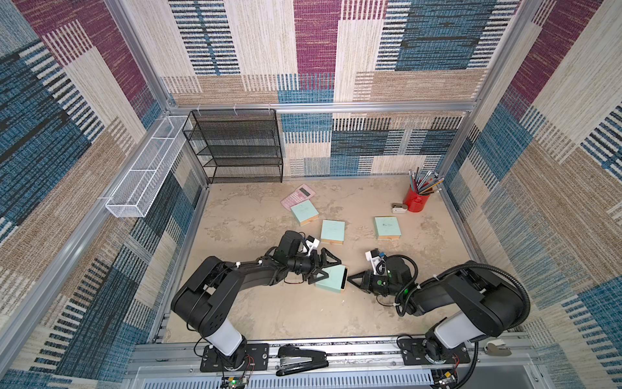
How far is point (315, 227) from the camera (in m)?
1.05
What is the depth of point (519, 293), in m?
0.47
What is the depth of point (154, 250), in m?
0.87
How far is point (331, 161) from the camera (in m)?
1.21
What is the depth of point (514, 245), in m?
0.82
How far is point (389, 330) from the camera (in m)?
0.80
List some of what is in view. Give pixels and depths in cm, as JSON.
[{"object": "mint jewelry box", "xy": [386, 228], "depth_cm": 100.7}, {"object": "red pencil cup", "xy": [415, 202], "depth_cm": 103.9}, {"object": "mint jewelry box near calculator", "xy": [304, 213], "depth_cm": 105.9}, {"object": "pink calculator", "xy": [303, 193], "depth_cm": 114.7}, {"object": "black wire shelf rack", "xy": [226, 143], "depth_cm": 110.7}, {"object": "white tape dispenser", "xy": [397, 208], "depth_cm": 108.4}]
